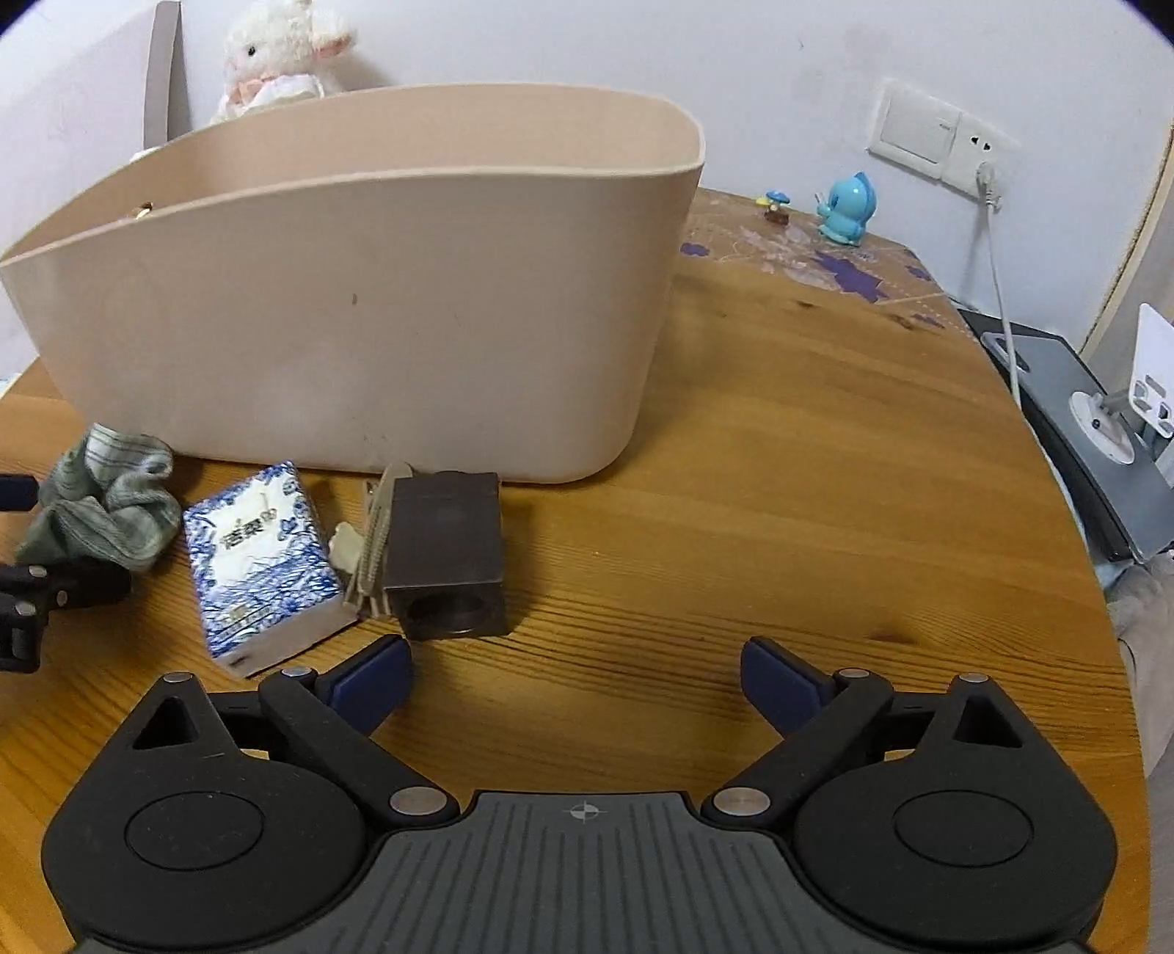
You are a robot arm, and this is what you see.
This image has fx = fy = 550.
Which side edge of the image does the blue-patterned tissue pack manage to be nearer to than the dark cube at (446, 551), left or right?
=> Left
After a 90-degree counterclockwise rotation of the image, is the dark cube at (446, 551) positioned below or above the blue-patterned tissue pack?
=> Above
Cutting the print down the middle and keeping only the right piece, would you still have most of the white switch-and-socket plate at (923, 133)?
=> Yes
